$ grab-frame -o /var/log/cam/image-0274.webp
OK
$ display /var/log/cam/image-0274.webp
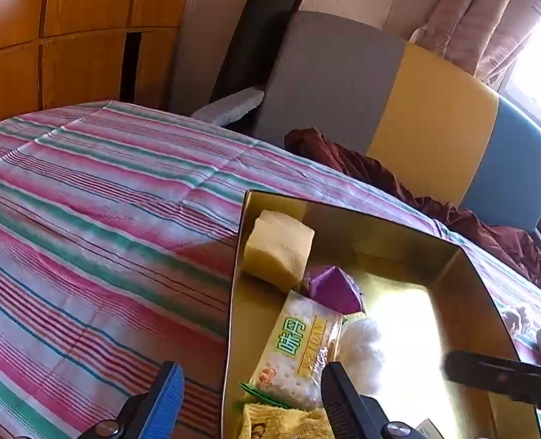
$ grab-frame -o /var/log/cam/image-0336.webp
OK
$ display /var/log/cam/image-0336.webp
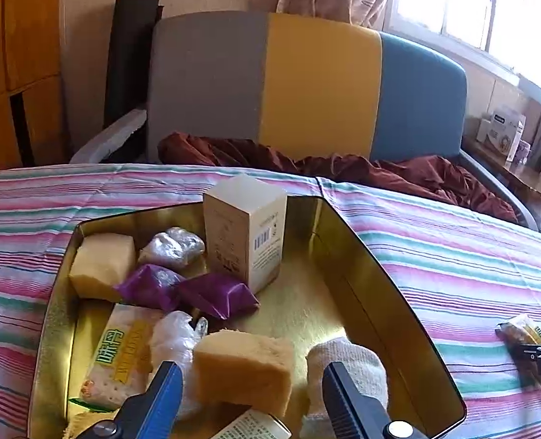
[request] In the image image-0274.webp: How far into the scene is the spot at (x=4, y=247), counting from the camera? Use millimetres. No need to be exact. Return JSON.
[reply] {"value_mm": 225}
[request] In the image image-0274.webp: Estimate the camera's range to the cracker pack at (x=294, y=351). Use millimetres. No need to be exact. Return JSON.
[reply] {"value_mm": 195}
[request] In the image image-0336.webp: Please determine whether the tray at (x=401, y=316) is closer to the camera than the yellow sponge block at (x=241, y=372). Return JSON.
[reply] {"value": false}
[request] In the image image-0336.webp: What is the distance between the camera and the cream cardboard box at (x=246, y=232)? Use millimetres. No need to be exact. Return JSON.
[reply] {"value_mm": 239}
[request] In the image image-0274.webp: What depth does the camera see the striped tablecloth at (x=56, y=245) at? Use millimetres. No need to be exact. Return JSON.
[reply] {"value_mm": 248}
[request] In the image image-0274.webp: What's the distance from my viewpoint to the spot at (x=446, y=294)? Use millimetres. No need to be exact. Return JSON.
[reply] {"value_mm": 337}
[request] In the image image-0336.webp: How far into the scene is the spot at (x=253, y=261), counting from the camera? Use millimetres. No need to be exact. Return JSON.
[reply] {"value_mm": 261}
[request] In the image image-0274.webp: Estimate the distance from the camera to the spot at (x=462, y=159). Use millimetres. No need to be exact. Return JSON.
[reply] {"value_mm": 901}
